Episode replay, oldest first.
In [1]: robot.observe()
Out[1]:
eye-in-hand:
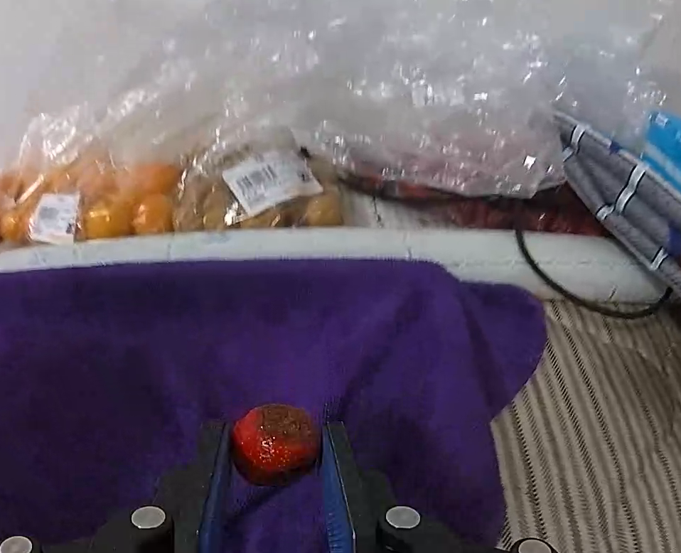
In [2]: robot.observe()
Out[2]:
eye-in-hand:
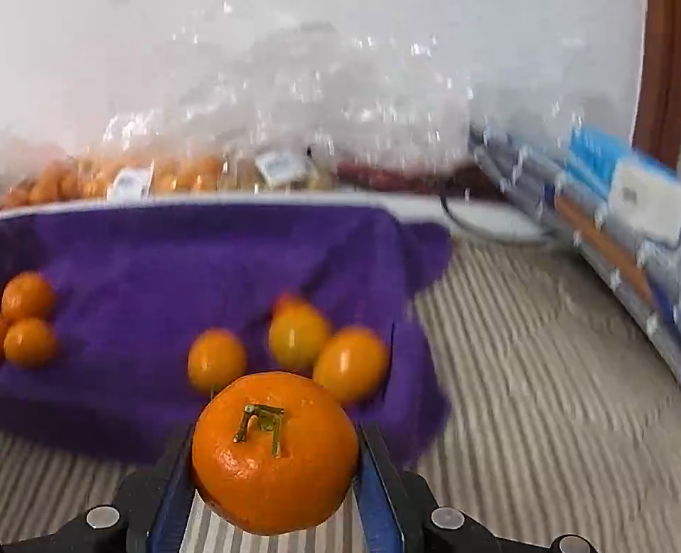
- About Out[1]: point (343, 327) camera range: 18.8 centimetres
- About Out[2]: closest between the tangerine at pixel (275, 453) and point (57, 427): the tangerine at pixel (275, 453)
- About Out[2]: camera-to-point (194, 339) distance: 25.3 centimetres
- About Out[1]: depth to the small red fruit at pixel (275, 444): 10.2 centimetres
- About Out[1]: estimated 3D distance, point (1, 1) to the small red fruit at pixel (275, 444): 41.0 centimetres
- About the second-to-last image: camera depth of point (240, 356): 19.1 centimetres
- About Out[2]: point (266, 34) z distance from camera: 42.7 centimetres
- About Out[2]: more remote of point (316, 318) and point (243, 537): point (316, 318)
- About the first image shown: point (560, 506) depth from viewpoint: 14.5 centimetres
